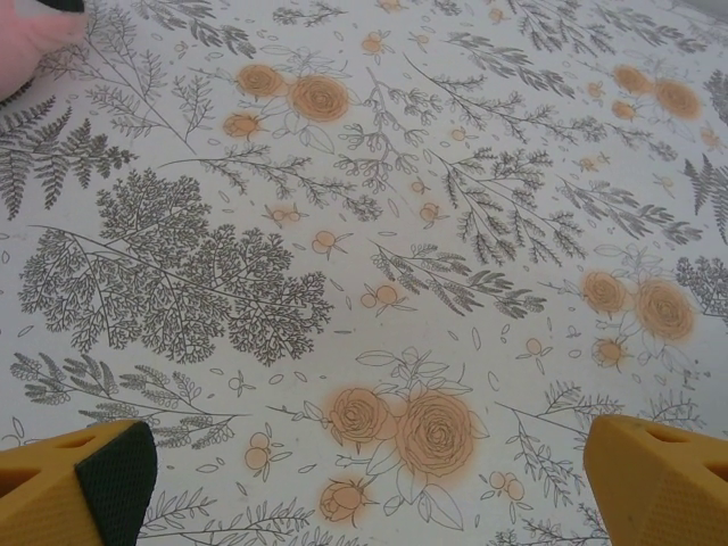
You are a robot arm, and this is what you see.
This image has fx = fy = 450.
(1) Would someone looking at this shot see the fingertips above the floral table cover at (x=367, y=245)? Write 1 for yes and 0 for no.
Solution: 0
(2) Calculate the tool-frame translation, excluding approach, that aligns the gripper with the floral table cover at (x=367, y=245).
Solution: right by 1 millimeter, down by 27 millimeters
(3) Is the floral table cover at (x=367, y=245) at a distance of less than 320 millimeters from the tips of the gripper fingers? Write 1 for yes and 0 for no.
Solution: 1
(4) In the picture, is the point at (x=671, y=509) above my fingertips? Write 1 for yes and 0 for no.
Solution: 0
